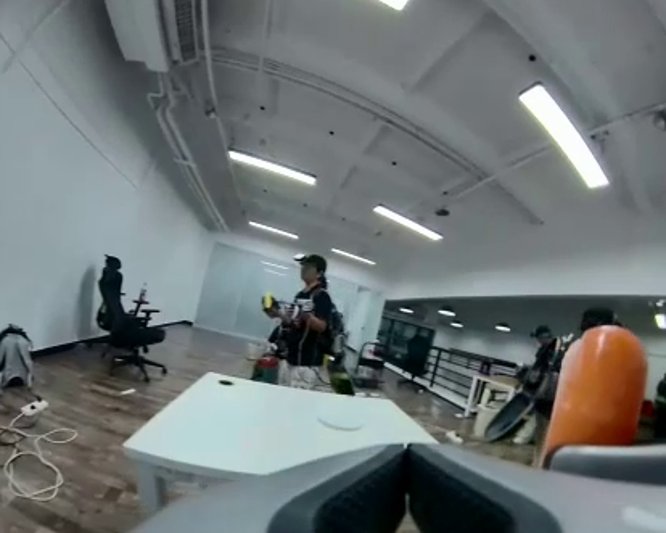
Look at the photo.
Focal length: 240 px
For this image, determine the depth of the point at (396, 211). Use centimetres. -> About 348.1 cm.
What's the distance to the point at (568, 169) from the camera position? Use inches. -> That's 78.5 in.
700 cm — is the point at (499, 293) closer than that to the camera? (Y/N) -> Y.
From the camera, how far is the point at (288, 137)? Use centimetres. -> About 365.4 cm from the camera.
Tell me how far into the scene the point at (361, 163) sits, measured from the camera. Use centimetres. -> The depth is 378.3 cm.
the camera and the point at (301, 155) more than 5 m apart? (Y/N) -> N.
